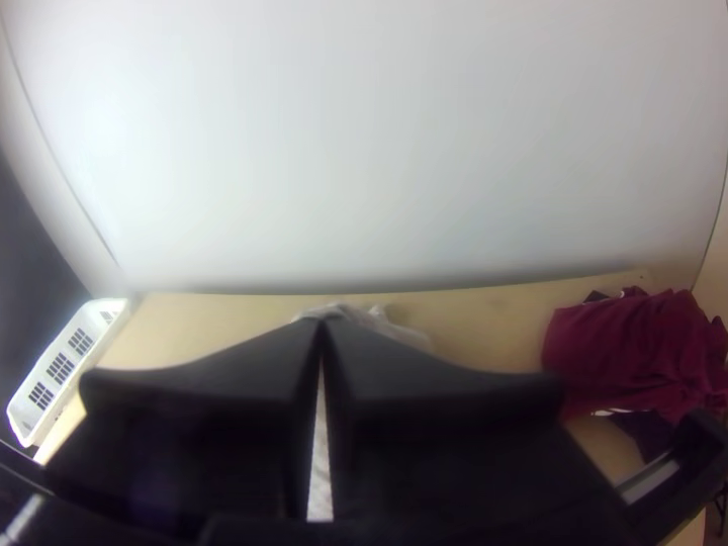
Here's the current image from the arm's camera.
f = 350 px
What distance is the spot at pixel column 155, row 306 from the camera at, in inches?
Roughly 32.2in.

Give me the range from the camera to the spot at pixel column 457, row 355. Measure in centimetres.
Close to 51.1cm.

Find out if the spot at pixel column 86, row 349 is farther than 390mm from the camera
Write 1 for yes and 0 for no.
1

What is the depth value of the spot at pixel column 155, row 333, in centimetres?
It's roughly 73.2cm from the lens.

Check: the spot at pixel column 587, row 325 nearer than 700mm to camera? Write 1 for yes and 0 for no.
1

